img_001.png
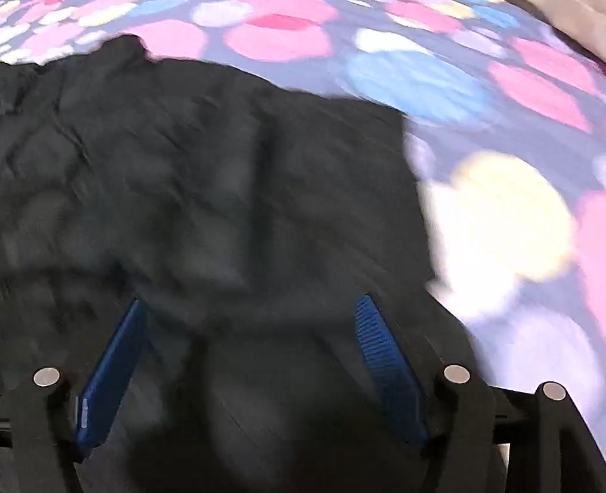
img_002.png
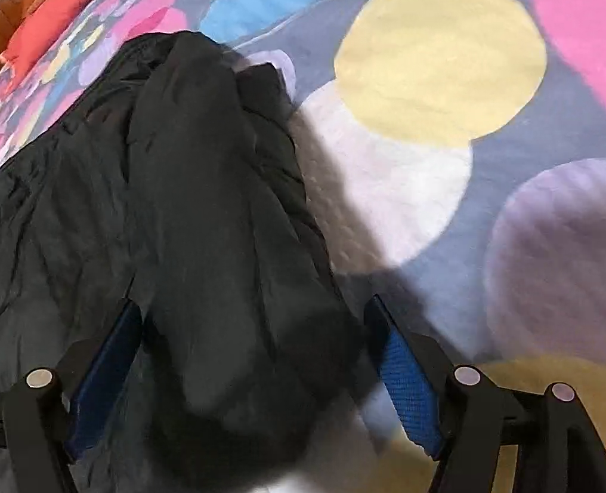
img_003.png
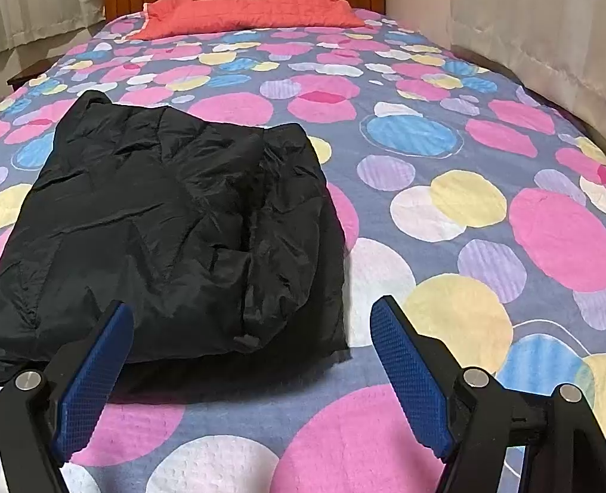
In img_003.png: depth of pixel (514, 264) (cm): 32.5
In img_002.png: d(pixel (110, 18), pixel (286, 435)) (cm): 66.5
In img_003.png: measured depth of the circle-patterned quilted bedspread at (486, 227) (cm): 36.5
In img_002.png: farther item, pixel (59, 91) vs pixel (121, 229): pixel (59, 91)
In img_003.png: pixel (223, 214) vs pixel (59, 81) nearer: pixel (223, 214)
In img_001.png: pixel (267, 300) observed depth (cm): 15.4
